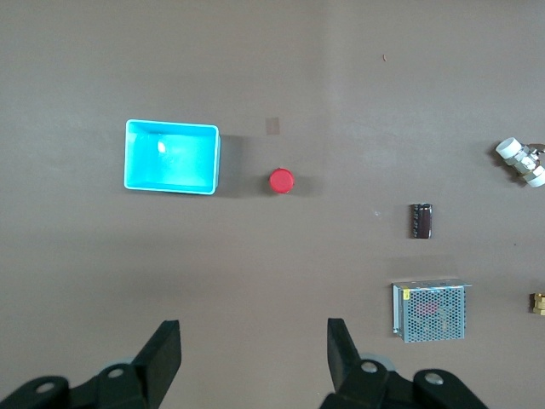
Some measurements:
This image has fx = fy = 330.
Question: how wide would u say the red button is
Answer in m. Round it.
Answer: 0.04m

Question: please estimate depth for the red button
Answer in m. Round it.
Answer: 0.52m

